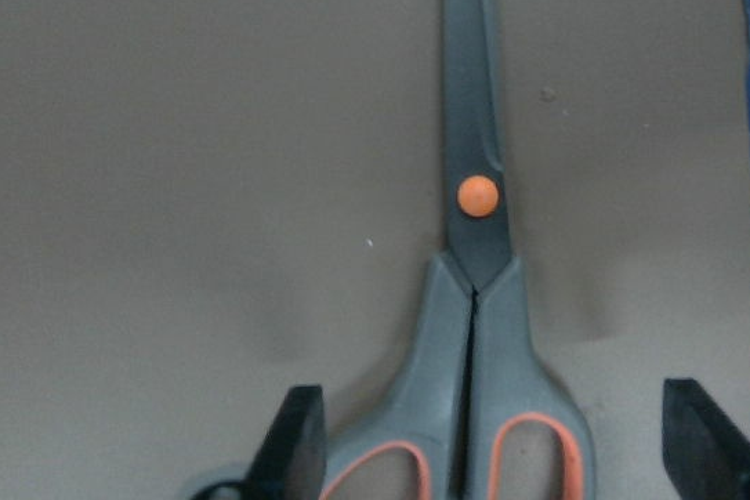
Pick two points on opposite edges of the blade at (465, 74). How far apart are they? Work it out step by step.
Physical size ≈ 1.3 cm
Opposite edges: (443, 76), (493, 73)
Size in the image = √((493 − 443)² + (76 − 73)²) = 50 px
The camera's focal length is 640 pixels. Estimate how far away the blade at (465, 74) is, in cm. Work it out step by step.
Distance from the camera = focal length × physical size ÷ size in the image = 640 × 1.3 ÷ 50 = 16.6 cm
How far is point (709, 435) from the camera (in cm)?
12.1
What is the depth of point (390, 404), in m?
0.164
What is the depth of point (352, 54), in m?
0.164
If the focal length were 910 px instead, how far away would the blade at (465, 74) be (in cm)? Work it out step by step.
Distance from the camera = focal length × physical size ÷ size in the image = 910 × 1.3 ÷ 50 = 23.7 cm
